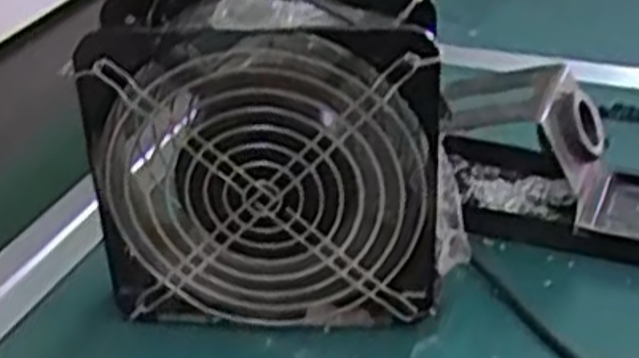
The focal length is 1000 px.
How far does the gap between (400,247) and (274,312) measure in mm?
69

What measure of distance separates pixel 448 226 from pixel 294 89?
101 millimetres

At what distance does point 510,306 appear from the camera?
1.537 feet

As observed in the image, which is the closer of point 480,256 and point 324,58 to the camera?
point 324,58

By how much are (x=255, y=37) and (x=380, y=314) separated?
0.145 meters

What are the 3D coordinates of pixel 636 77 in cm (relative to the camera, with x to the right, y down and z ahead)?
(21.1, -6.8, 67.3)

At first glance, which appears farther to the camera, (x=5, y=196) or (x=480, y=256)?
(x=5, y=196)

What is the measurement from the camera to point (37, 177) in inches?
26.90

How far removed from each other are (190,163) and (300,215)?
5.2 centimetres

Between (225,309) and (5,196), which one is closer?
(225,309)

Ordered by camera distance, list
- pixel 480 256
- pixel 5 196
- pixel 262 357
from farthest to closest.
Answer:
pixel 5 196, pixel 480 256, pixel 262 357

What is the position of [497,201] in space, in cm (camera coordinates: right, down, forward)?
(9.5, 1.2, 53.5)

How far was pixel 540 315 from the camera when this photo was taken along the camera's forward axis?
466mm

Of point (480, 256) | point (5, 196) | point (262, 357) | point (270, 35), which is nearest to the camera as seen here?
point (270, 35)

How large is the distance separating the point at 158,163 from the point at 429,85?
0.392ft

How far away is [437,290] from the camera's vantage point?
457 millimetres

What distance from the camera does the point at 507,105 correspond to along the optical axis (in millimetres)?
516

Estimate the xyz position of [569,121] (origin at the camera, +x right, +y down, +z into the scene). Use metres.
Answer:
(0.124, -0.028, 0.499)

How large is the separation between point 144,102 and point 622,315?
9.31 inches

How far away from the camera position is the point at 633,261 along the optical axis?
0.497 m

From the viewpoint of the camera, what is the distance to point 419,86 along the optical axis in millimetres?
400

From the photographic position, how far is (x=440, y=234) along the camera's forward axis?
45.5cm

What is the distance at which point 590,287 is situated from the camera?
1.589 feet
